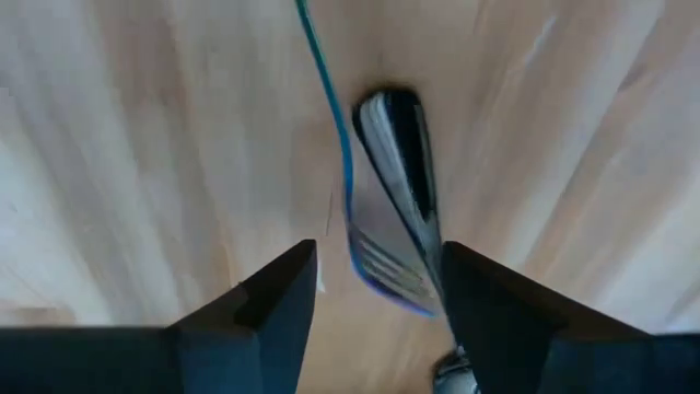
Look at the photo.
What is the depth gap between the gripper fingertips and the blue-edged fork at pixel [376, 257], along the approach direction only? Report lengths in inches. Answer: The blue-edged fork at pixel [376, 257] is 0.8 in ahead.
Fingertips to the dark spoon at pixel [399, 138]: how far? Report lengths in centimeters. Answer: Distance is 3.6 cm.
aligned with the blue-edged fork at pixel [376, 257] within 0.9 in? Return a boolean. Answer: True
